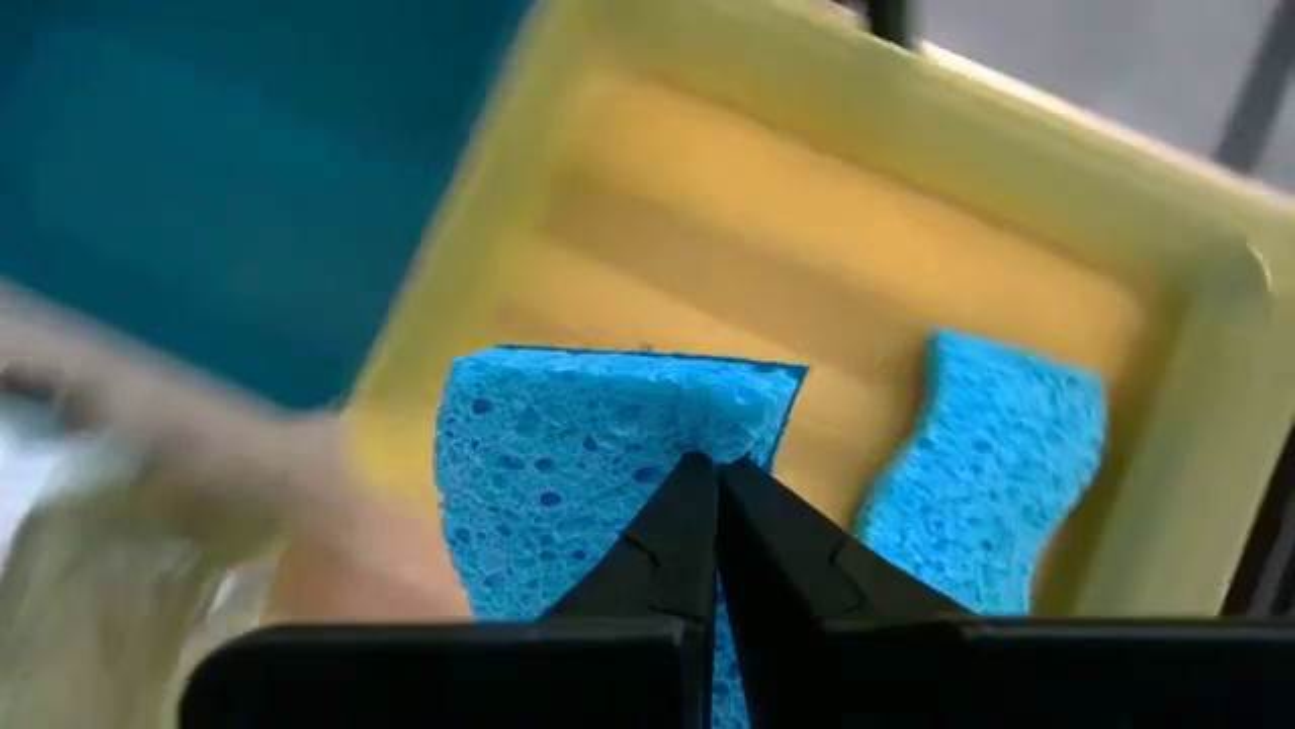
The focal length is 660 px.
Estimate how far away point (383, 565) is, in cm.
25.1
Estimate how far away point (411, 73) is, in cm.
26.5
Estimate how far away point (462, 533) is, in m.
0.122
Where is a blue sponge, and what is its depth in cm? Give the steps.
Position in the image: (978, 493)
Opposite edges: (911, 442), (1072, 508)
Apparent size = √((1072 − 911)² + (508 − 442)²) = 174 px
Physical size ≈ 6.1 cm
Depth = focal length × physical size ÷ apparent size = 660 × 6.1 ÷ 174 = 23.1 cm
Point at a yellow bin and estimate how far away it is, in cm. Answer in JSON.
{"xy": [749, 189], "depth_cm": 26.1}
